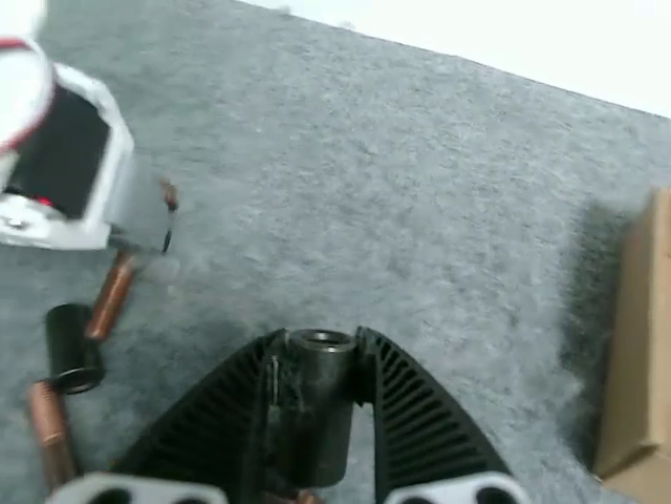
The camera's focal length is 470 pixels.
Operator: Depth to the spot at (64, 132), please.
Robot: 5.3 inches
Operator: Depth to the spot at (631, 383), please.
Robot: 7.4 inches
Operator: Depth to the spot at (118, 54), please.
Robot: 14.8 inches
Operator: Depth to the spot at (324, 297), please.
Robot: 8.9 inches
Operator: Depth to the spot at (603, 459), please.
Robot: 7.2 inches
